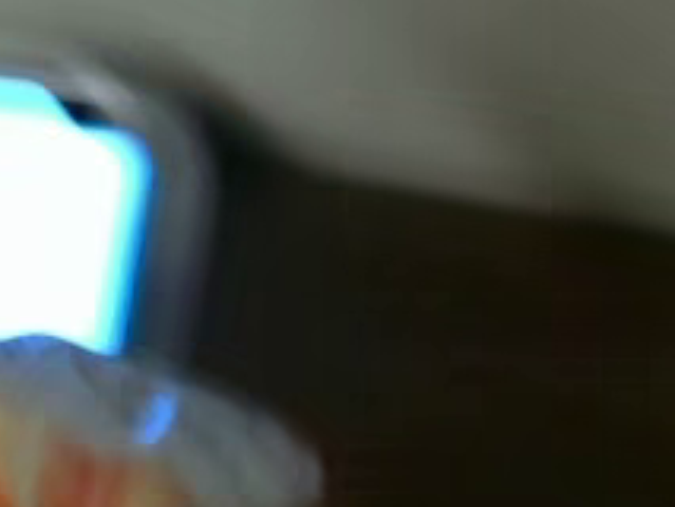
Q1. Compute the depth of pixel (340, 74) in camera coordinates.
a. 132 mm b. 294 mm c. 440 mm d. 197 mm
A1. b

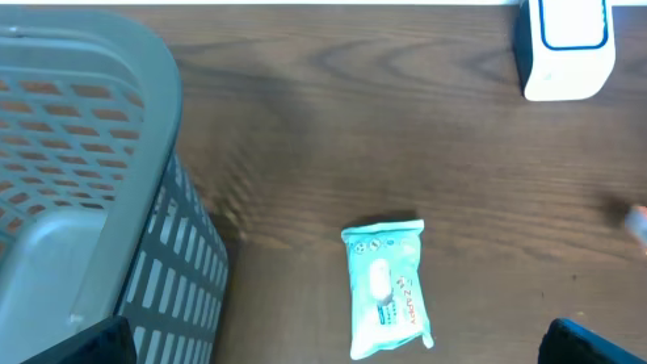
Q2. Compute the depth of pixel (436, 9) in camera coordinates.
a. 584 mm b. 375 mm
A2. a

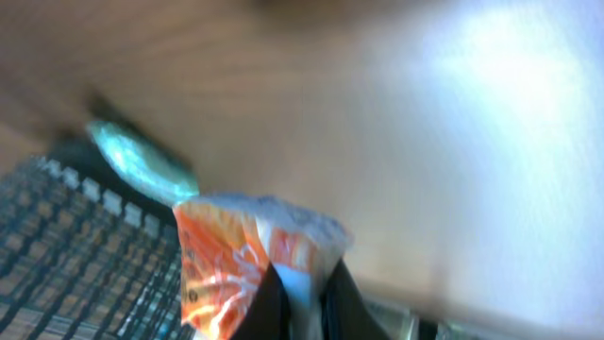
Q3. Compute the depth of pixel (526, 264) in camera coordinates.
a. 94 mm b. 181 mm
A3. b

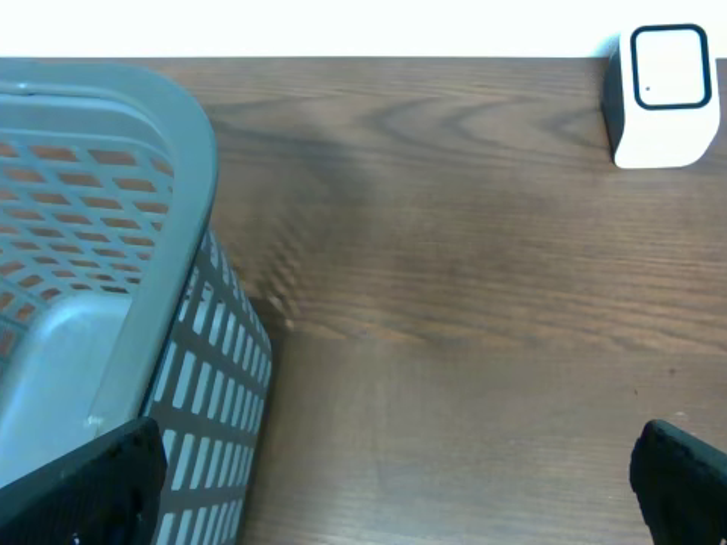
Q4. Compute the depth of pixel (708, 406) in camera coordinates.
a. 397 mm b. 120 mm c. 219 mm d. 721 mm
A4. a

